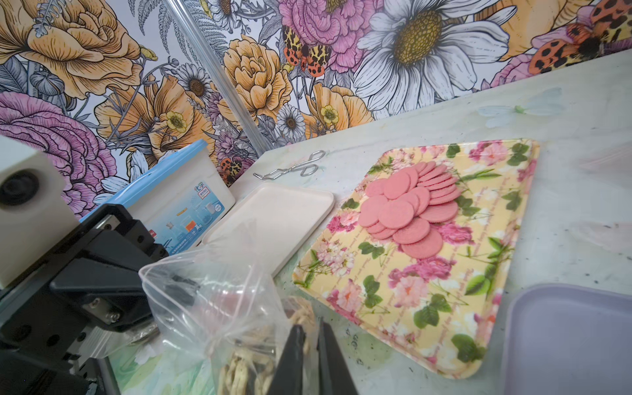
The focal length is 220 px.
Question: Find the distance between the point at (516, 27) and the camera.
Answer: Depth: 40.7 cm.

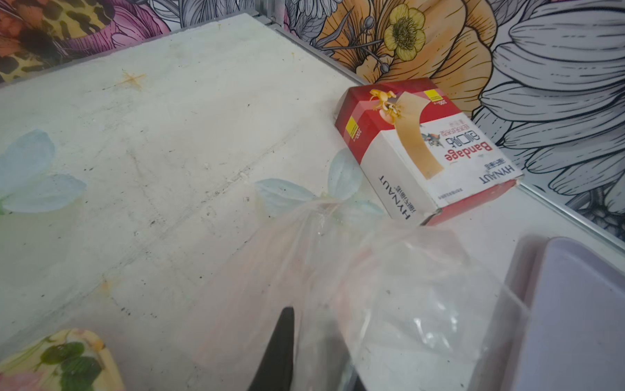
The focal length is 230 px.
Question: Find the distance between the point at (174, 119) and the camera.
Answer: Depth: 22.3 cm.

